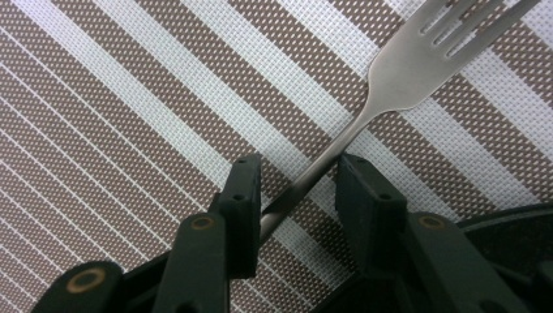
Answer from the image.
1. Give a pixel on the placemat, and its distance along the optical axis in millimetres. (Use 'none' if it's out of view.)
(131, 118), 120 mm
2. what is distance of pixel (288, 238) to the camera
[millimetres] Reply in plain English.
The depth of pixel (288, 238) is 119 mm.
